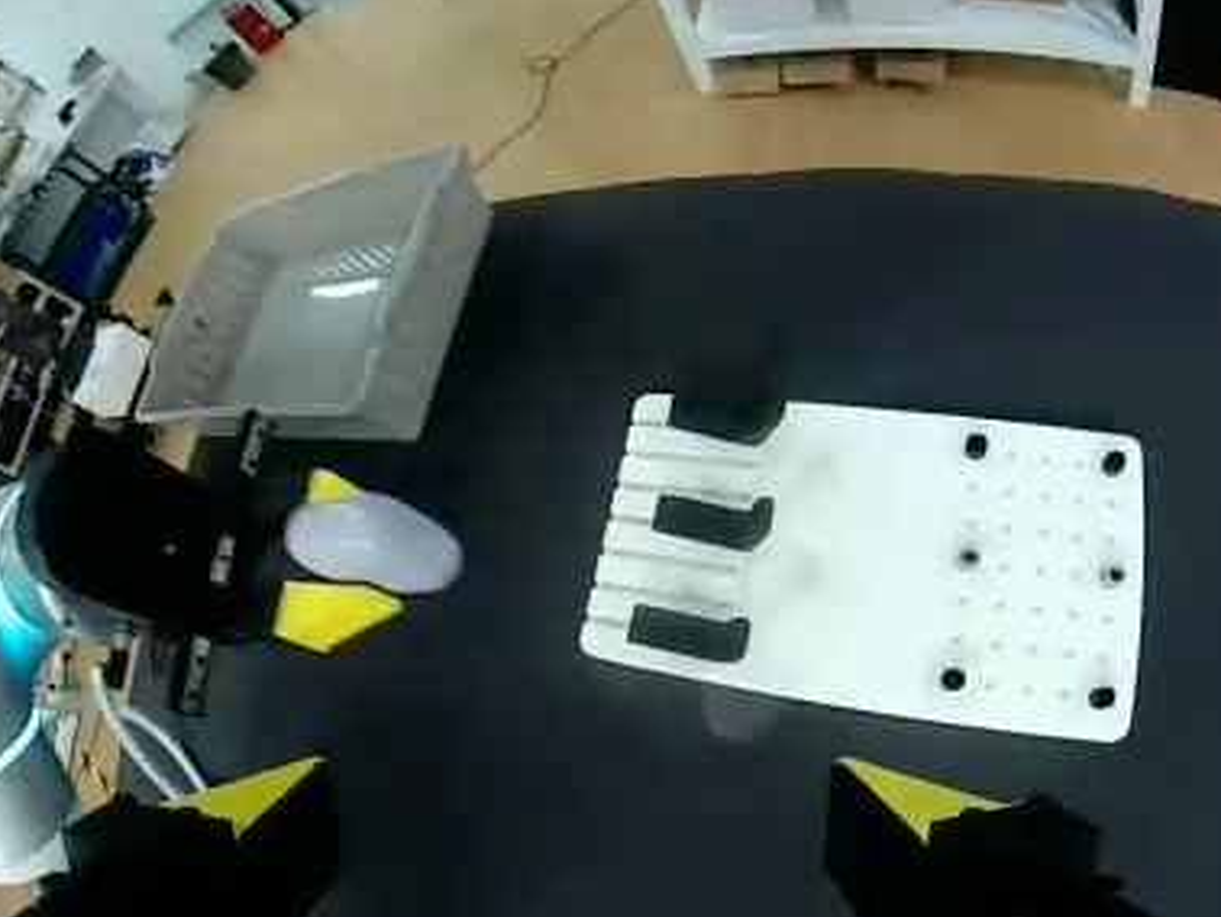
the held case at (379, 540) breadth: 27 mm
the basket at (311, 298) vs the board at (906, 589) farther: the basket
farther of the stands at (709, 521) and the held case at (379, 540): the stands
